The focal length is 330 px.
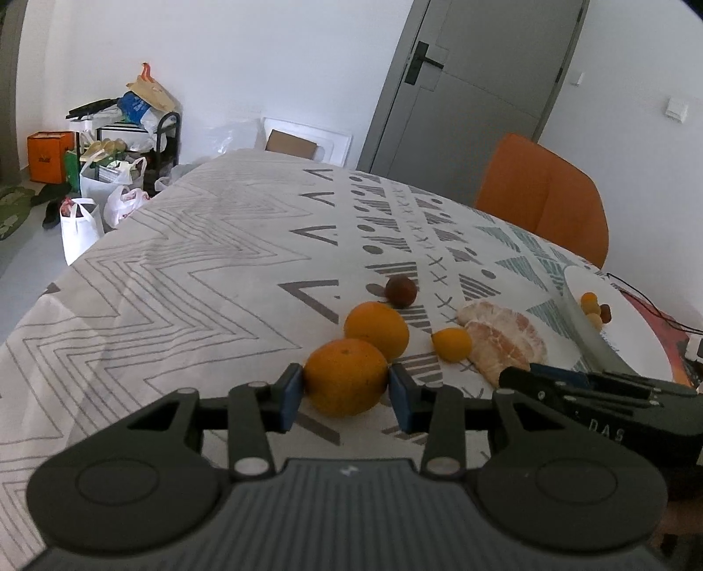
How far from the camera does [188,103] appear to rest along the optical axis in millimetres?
1375

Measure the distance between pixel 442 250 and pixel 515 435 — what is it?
275 millimetres

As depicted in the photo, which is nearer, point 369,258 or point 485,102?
point 369,258

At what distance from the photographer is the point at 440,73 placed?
1289 mm

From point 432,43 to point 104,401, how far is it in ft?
5.677

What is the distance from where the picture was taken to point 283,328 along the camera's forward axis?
0.198 metres

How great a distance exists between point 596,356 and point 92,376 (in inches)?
16.12

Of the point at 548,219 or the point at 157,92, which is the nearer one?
the point at 548,219

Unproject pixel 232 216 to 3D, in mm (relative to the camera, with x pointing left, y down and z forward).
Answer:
(107, -71, 281)

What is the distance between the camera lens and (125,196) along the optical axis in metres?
1.138

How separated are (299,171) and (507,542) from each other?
435 mm

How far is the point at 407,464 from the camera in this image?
60mm

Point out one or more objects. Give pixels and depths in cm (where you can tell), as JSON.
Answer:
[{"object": "cluttered rack", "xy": [119, 144], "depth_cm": 130.1}, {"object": "small kumquat", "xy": [452, 344], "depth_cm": 21.2}, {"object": "grey door", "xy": [465, 88], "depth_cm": 132.8}, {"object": "dark red fruit", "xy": [400, 290], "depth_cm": 23.9}, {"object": "black cable", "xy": [653, 308]}]

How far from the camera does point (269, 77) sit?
4.344 ft

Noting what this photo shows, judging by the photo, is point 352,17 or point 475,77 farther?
point 475,77

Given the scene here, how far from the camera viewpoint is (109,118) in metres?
1.202

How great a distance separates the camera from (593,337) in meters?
0.253

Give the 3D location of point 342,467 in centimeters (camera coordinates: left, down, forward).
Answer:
(0.1, 3.5, 5.9)
